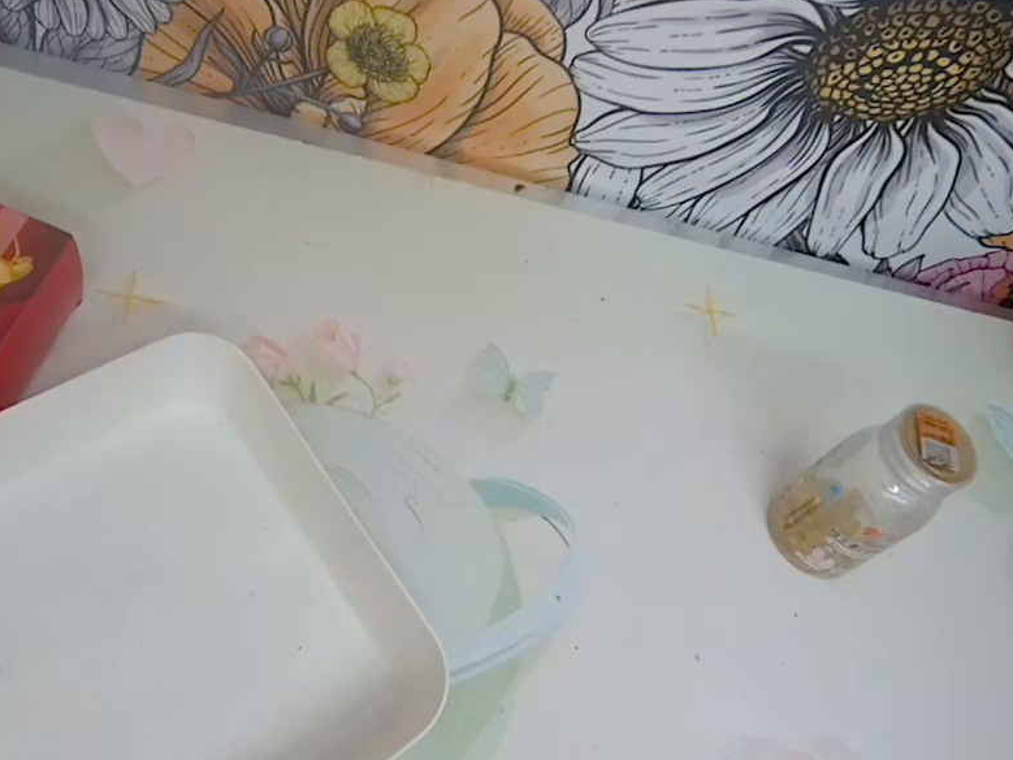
Query: Suppose a half-photo thumbnail must include the jar. Which half, left or right, should it show?
Result: right
Query: Suppose the picture is shown in a mirror. Does the jar then appear on the left?
Result: yes
